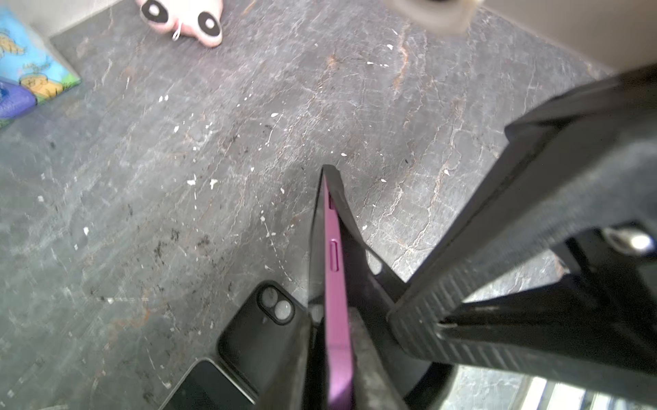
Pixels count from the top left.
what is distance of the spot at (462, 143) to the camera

The spot at (462, 143) sits about 29.5 centimetres away.

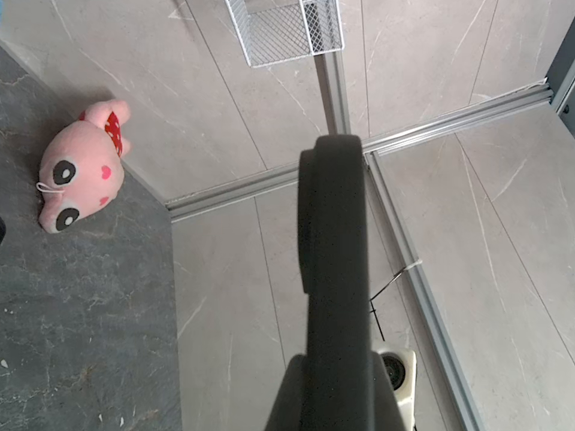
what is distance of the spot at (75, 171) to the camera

The spot at (75, 171) sits about 50.8 centimetres away.

